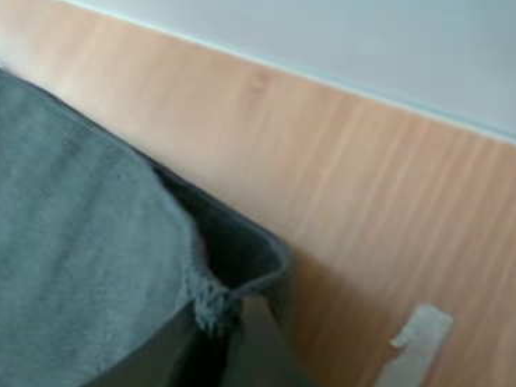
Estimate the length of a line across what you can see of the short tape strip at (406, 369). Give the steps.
Actual size ≈ 1.3 cm
Opposite edges: (388, 360), (425, 379)
Apparent size = √((425 − 388)² + (379 − 360)²) = 42 px
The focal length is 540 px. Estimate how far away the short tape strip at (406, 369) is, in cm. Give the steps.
Distance from the camera = focal length × actual size ÷ apparent size = 540 × 1.3 ÷ 42 = 16.7 cm
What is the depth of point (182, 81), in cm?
28.2
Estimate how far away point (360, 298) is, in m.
0.19
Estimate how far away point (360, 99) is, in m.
0.23
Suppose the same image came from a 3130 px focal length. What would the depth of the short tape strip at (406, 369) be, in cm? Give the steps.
Distance from the camera = focal length × actual size ÷ apparent size = 3130 × 1.3 ÷ 42 = 96.9 cm
